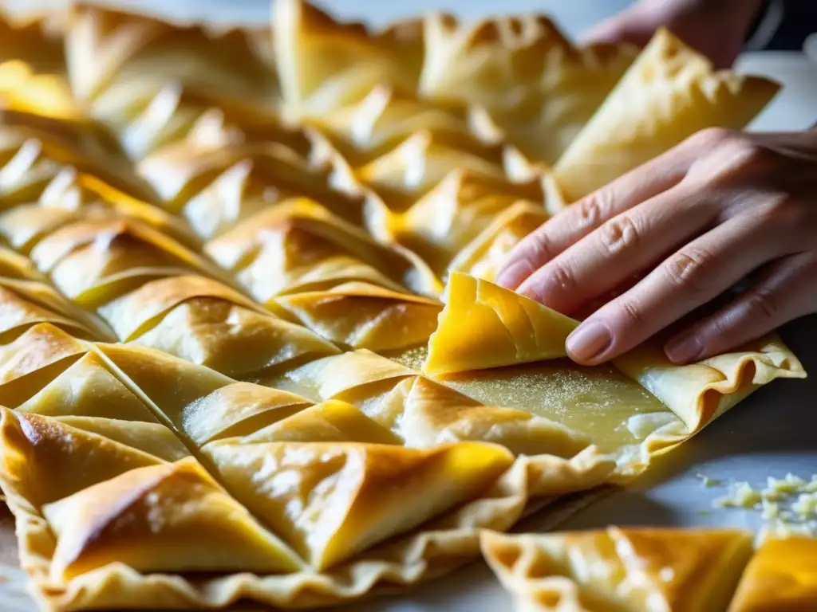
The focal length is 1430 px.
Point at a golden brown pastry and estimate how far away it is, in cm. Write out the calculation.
Location: (353, 488)
Edges: (235, 493), (512, 461)
Span in pixels = sqrt((512 - 235)^2 + (493 - 461)^2) = 279 px
Real span ≈ 8.5 cm
Depth = focal length * real span / span in pixels = 1430 * 8.5 / 279 = 43.6 cm
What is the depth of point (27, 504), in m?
0.431
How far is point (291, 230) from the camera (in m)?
0.584
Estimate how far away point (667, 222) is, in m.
0.528
